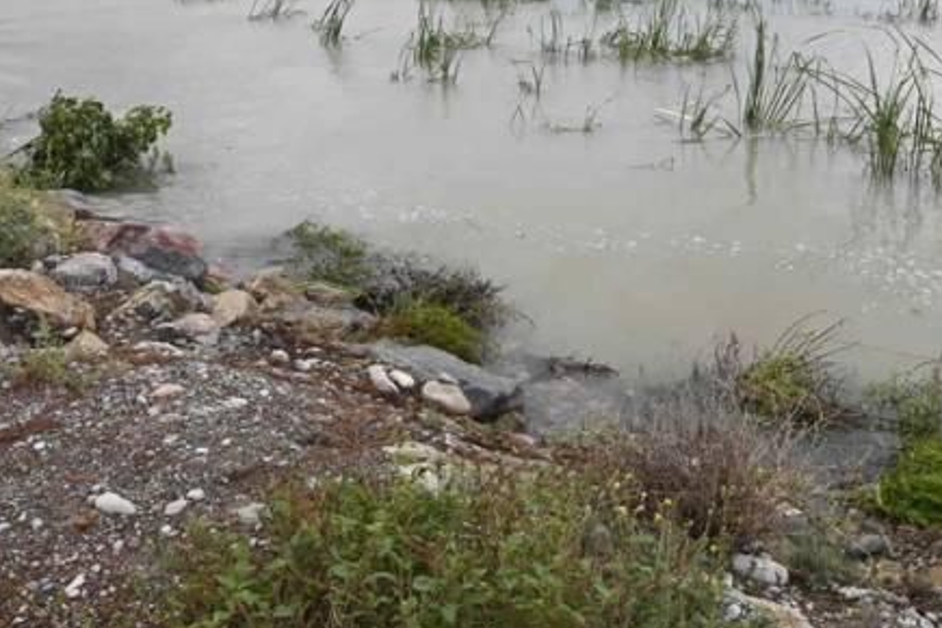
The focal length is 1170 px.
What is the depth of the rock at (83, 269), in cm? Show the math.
Endpoints: (50, 275), (116, 265)
True size ≈ 31.6 cm
Apparent size = √((116 − 50)² + (275 − 265)²) = 67 px
Depth = focal length × true size ÷ apparent size = 1170 × 31.6 ÷ 67 = 551.8 cm
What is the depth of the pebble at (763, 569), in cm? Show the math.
Endpoints: (731, 560), (789, 578)
True size ≈ 19.0 cm
Apparent size = √((789 − 731)² + (578 − 560)²) = 61 px
Depth = focal length × true size ÷ apparent size = 1170 × 19.0 ÷ 61 = 364.4 cm
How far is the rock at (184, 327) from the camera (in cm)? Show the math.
Endpoints: (158, 325), (220, 334)
True size ≈ 26.8 cm
Apparent size = √((220 − 158)² + (334 − 325)²) = 63 px
Depth = focal length × true size ÷ apparent size = 1170 × 26.8 ÷ 63 = 497.7 cm
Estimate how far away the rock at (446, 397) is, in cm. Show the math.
Endpoints: (420, 385), (472, 411)
True size ≈ 23.8 cm
Apparent size = √((472 − 420)² + (411 − 385)²) = 58 px
Depth = focal length × true size ÷ apparent size = 1170 × 23.8 ÷ 58 = 480.1 cm
